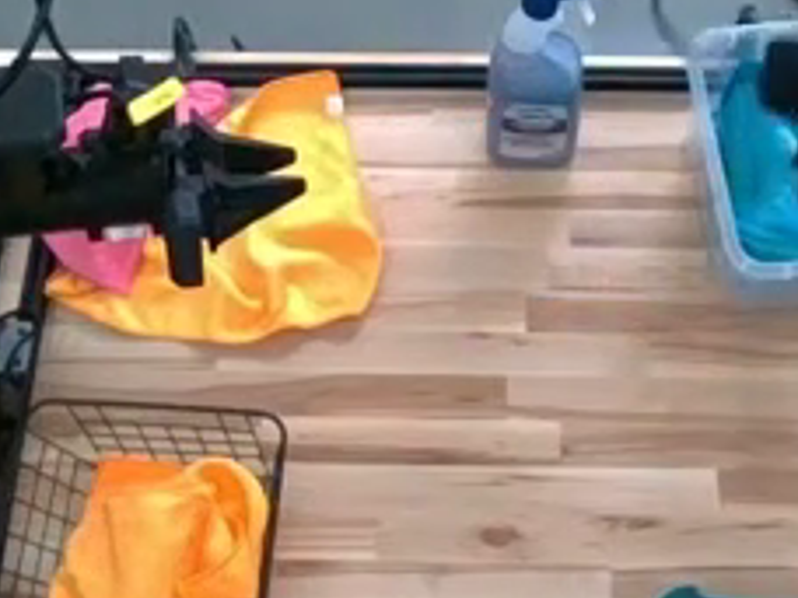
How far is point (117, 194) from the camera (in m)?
0.725
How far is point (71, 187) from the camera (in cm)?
71.6
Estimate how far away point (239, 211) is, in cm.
75.3
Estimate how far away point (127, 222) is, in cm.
74.0
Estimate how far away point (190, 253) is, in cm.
68.7
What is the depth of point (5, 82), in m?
0.654
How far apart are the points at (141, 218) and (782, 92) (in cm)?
46.0
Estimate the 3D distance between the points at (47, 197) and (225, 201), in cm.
11.2
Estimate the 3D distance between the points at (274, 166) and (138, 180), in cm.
11.0
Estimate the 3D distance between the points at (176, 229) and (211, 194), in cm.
4.5
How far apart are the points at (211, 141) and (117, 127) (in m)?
0.090
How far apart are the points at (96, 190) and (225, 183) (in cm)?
8.2
